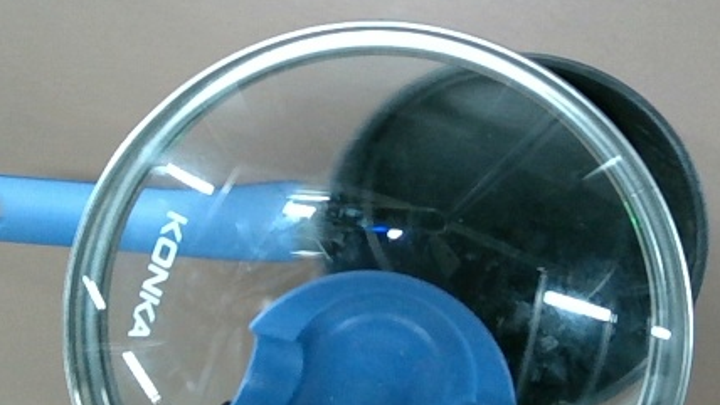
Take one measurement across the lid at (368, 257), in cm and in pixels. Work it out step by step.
Physical span ≈ 16.5 cm
Edges: (79, 235), (689, 282)
Apparent span = √((689 − 79)² + (282 − 235)²) = 612 px
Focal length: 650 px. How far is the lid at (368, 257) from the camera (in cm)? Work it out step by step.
Distance from the camera = focal length × physical span ÷ apparent span = 650 × 16.5 ÷ 612 = 17.5 cm
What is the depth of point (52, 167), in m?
0.380
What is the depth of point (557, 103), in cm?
17.3
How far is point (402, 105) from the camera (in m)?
0.182
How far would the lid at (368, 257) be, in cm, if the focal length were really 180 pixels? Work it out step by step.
Distance from the camera = focal length × physical span ÷ apparent span = 180 × 16.5 ÷ 612 = 4.9 cm
